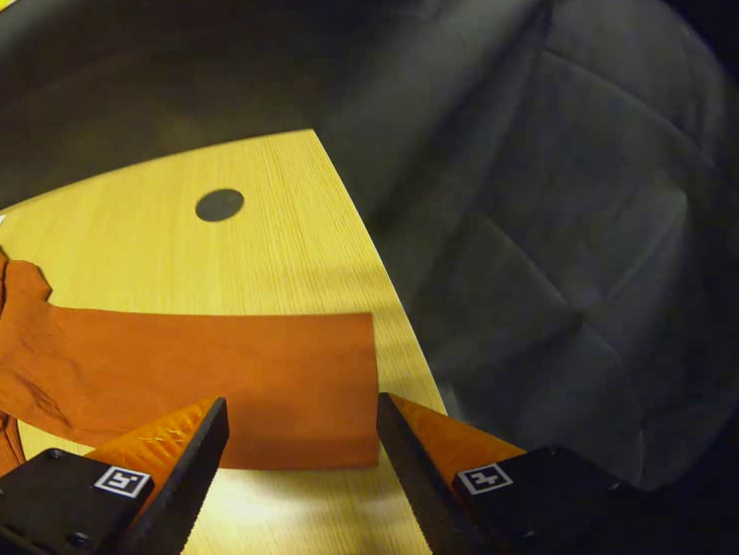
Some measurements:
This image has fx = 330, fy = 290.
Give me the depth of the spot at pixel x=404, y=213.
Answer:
0.630 meters from the camera.
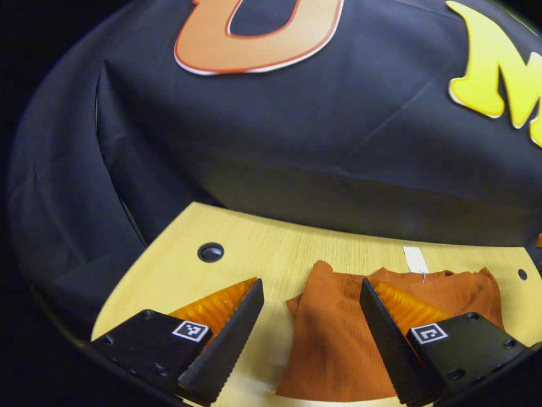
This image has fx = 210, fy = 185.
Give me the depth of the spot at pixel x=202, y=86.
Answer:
0.240 meters from the camera.
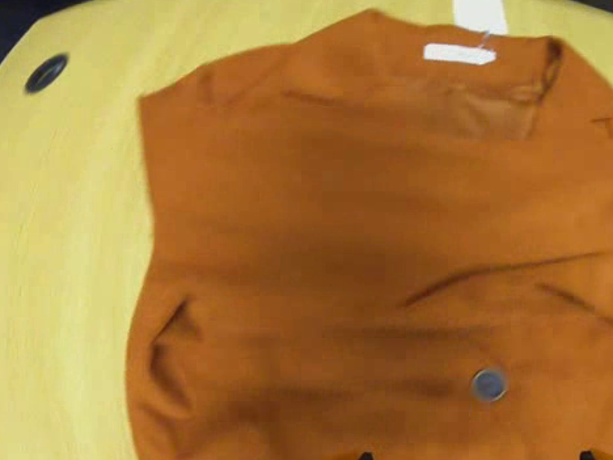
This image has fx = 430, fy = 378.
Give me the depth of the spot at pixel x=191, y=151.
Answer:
0.277 meters from the camera.
